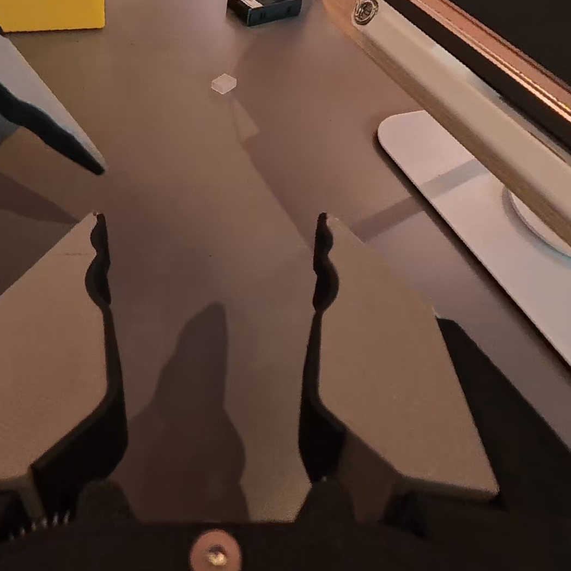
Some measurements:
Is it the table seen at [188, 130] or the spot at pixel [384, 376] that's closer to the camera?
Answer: spot at pixel [384, 376]
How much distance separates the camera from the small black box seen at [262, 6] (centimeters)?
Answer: 35.3
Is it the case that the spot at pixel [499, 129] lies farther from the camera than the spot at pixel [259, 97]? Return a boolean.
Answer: False
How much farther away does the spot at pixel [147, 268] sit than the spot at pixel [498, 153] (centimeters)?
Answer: 3.8
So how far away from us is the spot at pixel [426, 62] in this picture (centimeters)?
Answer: 18.4
